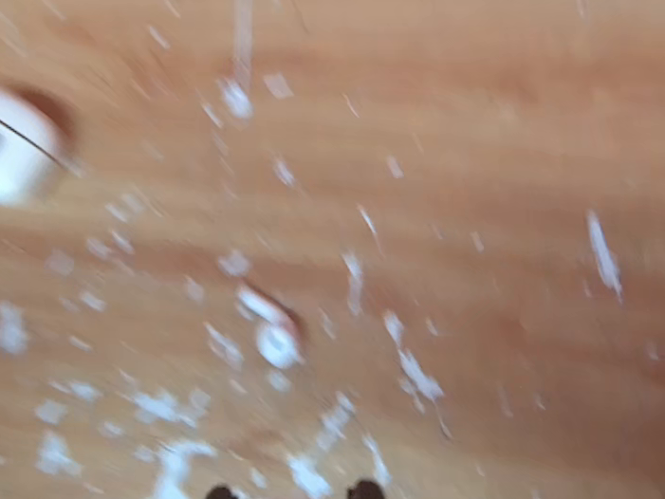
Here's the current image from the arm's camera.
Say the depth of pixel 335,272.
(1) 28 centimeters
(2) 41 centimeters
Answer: (1)
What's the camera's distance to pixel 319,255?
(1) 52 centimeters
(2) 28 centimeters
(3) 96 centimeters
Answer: (2)
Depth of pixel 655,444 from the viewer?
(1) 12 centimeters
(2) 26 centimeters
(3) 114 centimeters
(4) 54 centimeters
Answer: (2)
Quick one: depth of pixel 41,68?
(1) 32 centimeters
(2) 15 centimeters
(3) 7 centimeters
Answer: (1)
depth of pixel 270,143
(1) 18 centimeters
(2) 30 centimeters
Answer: (2)
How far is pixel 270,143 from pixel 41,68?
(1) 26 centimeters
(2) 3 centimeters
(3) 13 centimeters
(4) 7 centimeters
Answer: (3)
